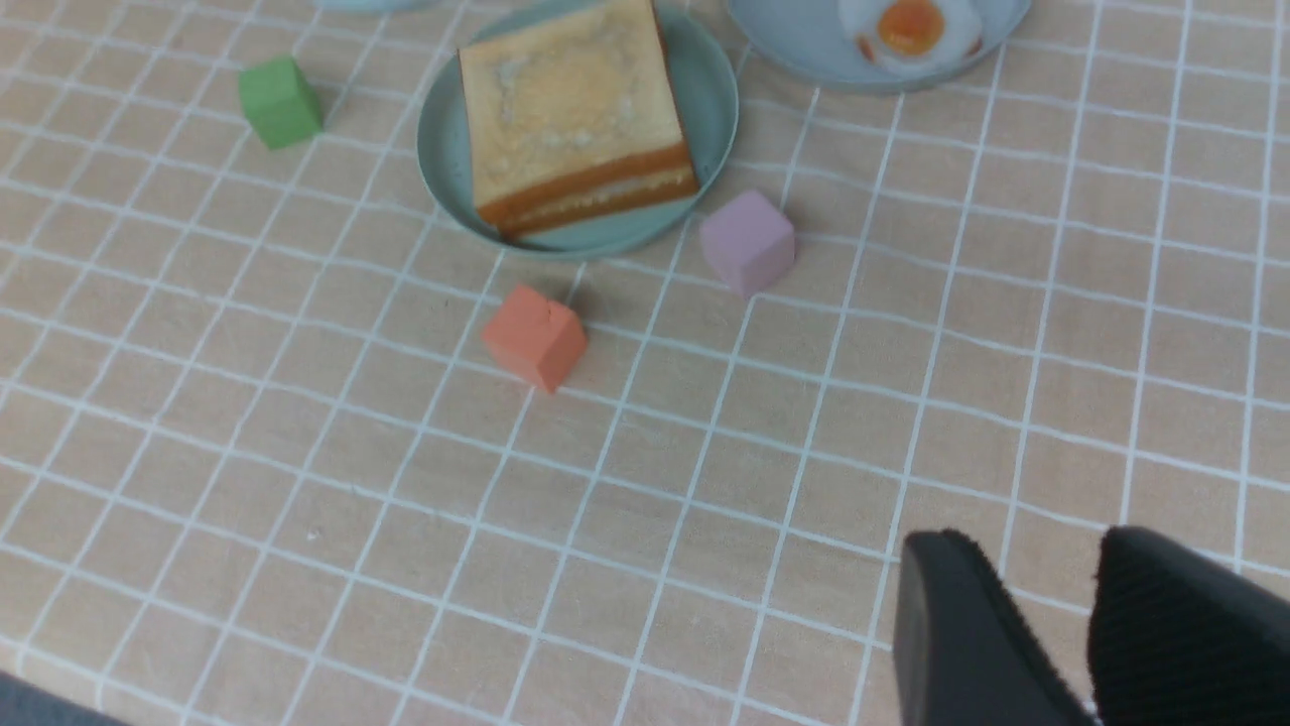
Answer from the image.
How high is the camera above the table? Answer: Roughly 42 cm.
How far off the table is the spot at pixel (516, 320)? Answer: Roughly 3 cm.
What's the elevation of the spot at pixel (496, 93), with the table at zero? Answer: Roughly 4 cm.
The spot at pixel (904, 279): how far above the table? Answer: Roughly 0 cm.
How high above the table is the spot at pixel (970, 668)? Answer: Roughly 33 cm.
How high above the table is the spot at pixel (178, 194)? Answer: Roughly 0 cm.
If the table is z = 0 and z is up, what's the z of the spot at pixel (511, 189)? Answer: Roughly 4 cm.
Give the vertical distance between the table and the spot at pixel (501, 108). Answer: Roughly 4 cm.
